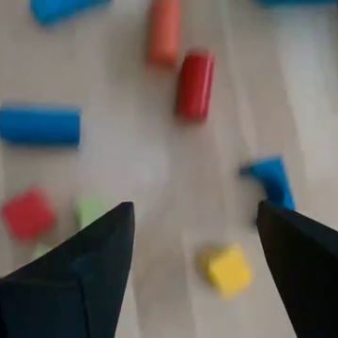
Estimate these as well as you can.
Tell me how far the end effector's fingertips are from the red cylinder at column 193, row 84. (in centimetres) 19.2
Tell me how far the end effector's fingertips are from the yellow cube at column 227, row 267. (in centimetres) 15.8
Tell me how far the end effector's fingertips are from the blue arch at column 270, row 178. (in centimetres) 18.8
